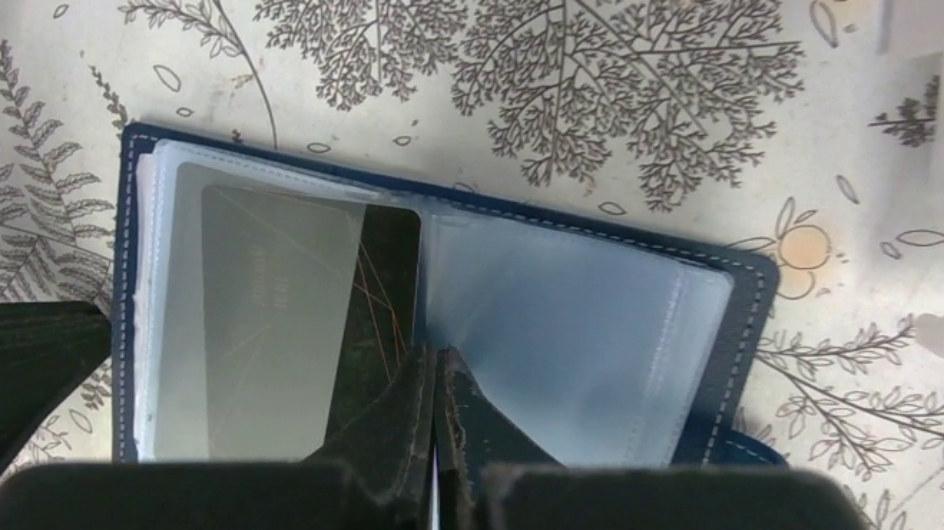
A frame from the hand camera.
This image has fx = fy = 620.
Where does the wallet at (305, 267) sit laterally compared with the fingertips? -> Left: 0.033 meters
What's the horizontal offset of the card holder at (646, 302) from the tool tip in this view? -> Right: 0.047 meters
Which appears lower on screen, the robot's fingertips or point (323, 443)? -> Point (323, 443)
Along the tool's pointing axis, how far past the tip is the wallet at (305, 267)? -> 0.021 meters
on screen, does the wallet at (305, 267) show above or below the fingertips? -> Above
